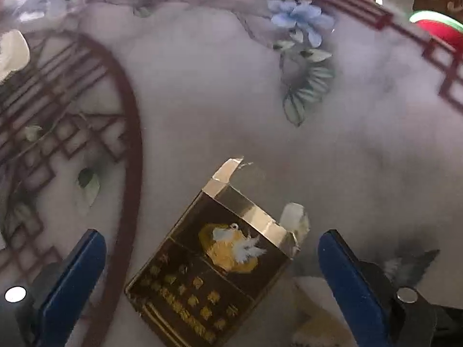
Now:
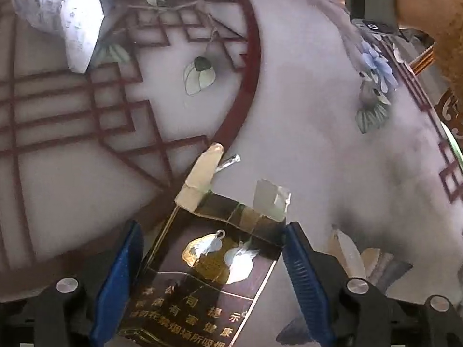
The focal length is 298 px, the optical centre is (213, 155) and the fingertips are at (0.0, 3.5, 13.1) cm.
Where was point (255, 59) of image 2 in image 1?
[135, 130]
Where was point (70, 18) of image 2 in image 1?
out of view
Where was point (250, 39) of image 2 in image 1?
[126, 111]
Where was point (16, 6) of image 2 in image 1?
out of view
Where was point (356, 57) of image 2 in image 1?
[264, 30]
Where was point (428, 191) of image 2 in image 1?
[429, 130]
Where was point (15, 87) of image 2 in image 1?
out of view
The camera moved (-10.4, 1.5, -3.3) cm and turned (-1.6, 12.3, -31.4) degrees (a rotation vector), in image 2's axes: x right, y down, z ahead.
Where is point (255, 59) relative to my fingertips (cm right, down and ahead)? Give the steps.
Match in image 1: (135, 130)
Lens distortion: small
Without the rotation = (135, 130) rotated by (1.6, -12.3, 31.4) degrees = (94, 62)
Disparity in x = 94 - 255 = -161 px
Pixels from centre = 94 - 213 = -119 px
Depth = (focal length · move right - pixels from centre · move ahead) / disparity = (298 · (-10.4) - (-119) · (-3.3)) / (-161) = (-3099.2 - 392.7) / (-161) = -3491.9 / (-161) = 21.7 cm
Right of the camera ≈ 3.2 cm
Down from the camera ≈ -7.4 cm
From the fingertips = (right, down, depth) - fingertips = (3.2, -7.4, 21.7) - (0.0, 3.5, 13.1) = (3.2, -10.9, 8.6) cm
If I closed now, would that point be between the fingertips? no
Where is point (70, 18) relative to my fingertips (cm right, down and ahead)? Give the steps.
Match in image 1: out of view, so can't triangulate
Depth by eye ≈ 13.1 cm
Right of the camera ≈ -7.5 cm
Down from the camera ≈ -7.2 cm
From the fingertips = (right, down, depth) - fingertips = (-7.5, -7.2, 13.1) - (0.0, 3.5, 13.1) = (-7.5, -10.7, 0.0) cm
If I closed now, would that point be between the fingertips? no
